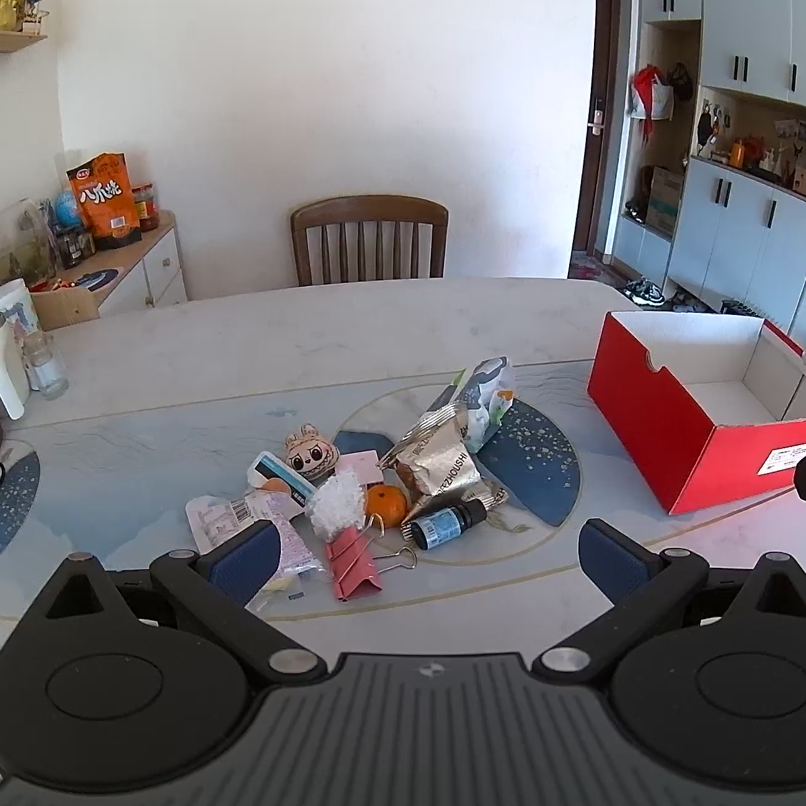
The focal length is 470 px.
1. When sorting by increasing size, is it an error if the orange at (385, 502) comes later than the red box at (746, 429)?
yes
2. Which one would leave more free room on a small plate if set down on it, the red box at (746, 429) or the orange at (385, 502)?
the orange
